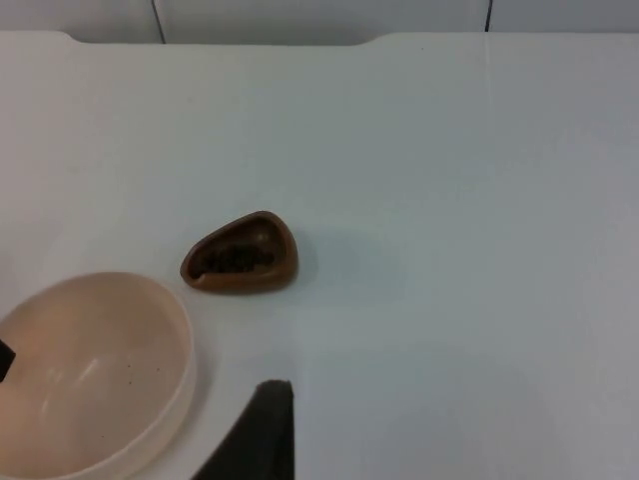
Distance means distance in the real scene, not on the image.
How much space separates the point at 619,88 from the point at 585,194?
16.9 cm

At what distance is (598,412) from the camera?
0.41 m

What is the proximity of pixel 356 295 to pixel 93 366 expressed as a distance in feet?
0.67

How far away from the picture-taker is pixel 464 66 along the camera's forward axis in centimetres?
67.7

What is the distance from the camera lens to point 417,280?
1.600ft

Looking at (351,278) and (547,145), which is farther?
(547,145)

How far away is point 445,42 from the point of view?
0.71 metres

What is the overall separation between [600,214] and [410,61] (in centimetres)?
28.6

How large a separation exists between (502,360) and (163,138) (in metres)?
0.40

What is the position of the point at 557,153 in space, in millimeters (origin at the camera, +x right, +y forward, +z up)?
(224, 575, 97)

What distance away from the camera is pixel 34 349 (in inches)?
16.78

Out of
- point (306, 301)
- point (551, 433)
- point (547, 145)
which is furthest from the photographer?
point (547, 145)

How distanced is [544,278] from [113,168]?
0.41 metres

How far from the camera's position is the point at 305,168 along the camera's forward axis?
585mm

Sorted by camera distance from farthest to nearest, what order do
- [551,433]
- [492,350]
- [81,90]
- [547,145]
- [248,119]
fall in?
[81,90]
[248,119]
[547,145]
[492,350]
[551,433]

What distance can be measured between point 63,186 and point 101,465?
33.0 cm

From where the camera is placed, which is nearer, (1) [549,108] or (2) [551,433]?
(2) [551,433]

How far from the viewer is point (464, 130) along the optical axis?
1.987 feet

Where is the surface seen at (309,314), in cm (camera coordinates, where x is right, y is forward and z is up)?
(-0.7, 47.3, -4.5)

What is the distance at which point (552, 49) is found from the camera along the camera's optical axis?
2.250ft

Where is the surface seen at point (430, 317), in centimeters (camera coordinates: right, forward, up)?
(8.6, 46.3, -4.6)

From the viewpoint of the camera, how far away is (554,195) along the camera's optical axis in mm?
539

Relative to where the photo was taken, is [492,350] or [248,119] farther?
[248,119]
